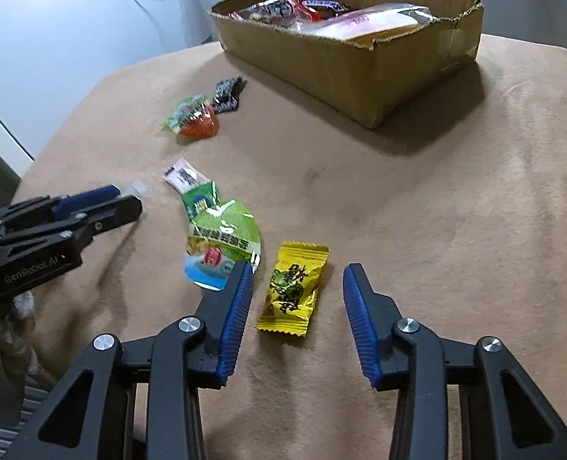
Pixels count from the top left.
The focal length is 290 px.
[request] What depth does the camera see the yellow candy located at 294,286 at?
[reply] 13.1 cm, roughly.
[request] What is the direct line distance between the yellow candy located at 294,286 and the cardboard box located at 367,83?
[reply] Straight line: 12.0 cm.
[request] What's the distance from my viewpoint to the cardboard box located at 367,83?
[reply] I'd estimate 14.7 cm.
